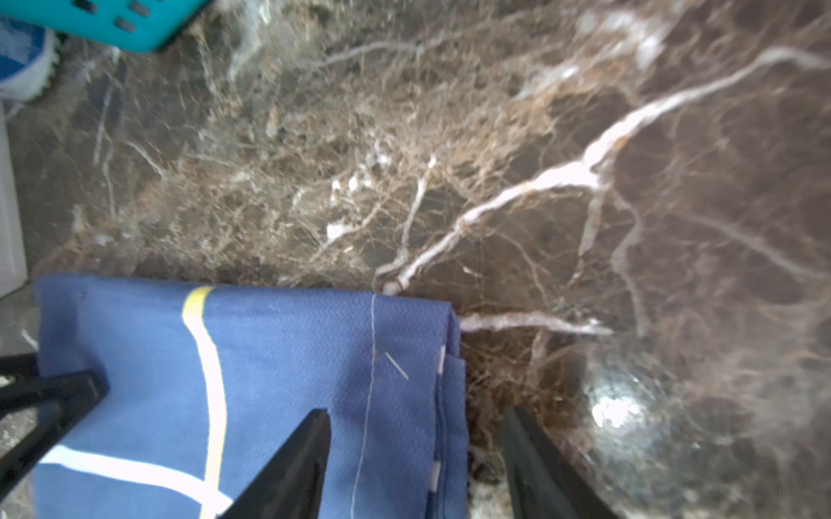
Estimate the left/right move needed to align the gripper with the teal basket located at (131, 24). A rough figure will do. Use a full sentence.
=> Lining my fingers up with the teal basket located at (131, 24) takes a sideways move of 128 mm left.
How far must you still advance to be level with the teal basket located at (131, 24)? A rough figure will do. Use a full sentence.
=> Counting only the direction the gripper points, the teal basket located at (131, 24) is ahead of the jaw tips by 98 mm.
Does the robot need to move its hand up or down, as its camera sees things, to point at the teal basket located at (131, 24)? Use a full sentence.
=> In the wrist camera image, pointing straight at the teal basket located at (131, 24) requires the gripper to move up.
